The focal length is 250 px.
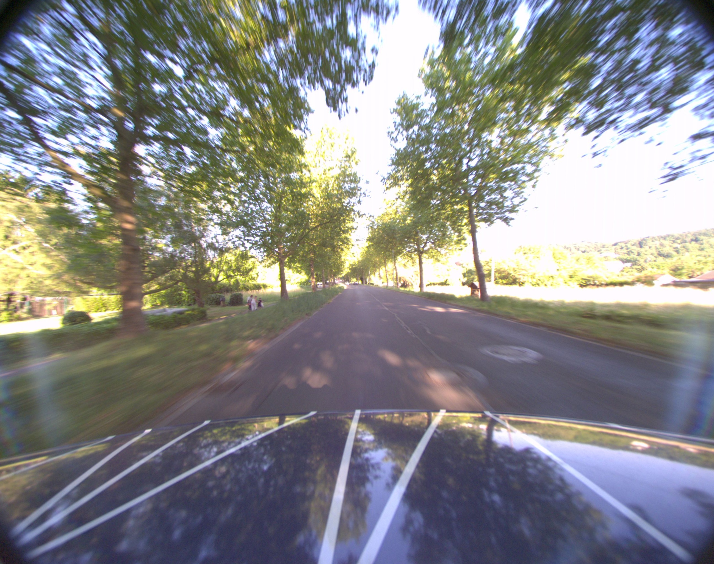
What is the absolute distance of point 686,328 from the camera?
35.7ft

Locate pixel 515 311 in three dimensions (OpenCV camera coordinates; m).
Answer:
(6.57, 1.11, 10.49)

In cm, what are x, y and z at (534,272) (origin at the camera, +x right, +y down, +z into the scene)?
(3414, -238, 4867)

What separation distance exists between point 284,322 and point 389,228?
18620mm

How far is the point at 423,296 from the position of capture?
2112 centimetres

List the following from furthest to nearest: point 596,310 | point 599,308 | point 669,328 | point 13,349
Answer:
point 599,308, point 596,310, point 669,328, point 13,349

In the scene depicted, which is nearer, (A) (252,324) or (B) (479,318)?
(A) (252,324)

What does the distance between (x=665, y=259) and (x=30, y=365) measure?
259 ft

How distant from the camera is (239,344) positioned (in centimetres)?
640

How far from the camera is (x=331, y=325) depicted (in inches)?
371

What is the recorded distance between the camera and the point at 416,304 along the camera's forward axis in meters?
15.8

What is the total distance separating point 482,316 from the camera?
33.7 ft

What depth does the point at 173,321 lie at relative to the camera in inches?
595

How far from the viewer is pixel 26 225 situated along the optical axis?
13.8 m

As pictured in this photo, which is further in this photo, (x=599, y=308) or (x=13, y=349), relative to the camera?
(x=599, y=308)

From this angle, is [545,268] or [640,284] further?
[545,268]

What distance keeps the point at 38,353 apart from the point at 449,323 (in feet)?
49.1

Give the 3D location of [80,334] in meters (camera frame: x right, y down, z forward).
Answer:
(-11.53, 2.04, 10.42)

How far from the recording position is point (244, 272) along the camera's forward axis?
27.7 metres

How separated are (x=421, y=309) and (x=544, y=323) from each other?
5.83 m

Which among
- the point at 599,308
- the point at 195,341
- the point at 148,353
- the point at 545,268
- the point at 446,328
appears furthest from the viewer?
the point at 545,268

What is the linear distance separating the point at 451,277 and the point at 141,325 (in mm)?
61756

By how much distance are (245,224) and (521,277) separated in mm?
51365
